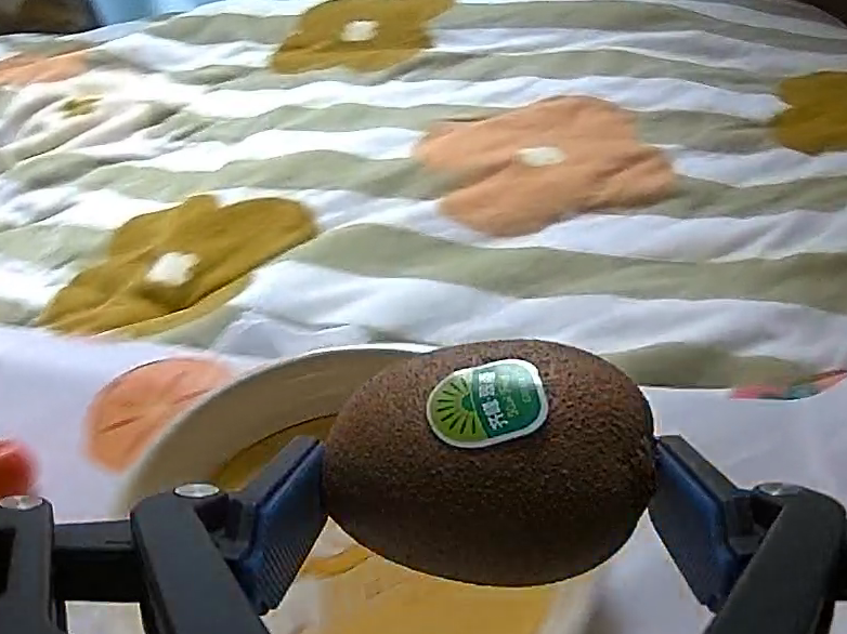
[request] From the camera's point of view, does the bowl at pixel (353, 608) need to move closer or farther to get to the brown kiwi?
A) closer B) farther
[reply] A
[request] The bowl at pixel (353, 608) doesn't move. Which direction in the frame, up or down, does the brown kiwi have to travel to reach it?
A) up B) down
[reply] B
[request] With respect to the bowl at pixel (353, 608), is the brown kiwi on the right or the left as seen in the photo?
A) right B) left
[reply] A
[request] The gripper's maximum opening is 100mm. Is the brown kiwi too wide to go between the fingers?
A) No B) Yes
[reply] A
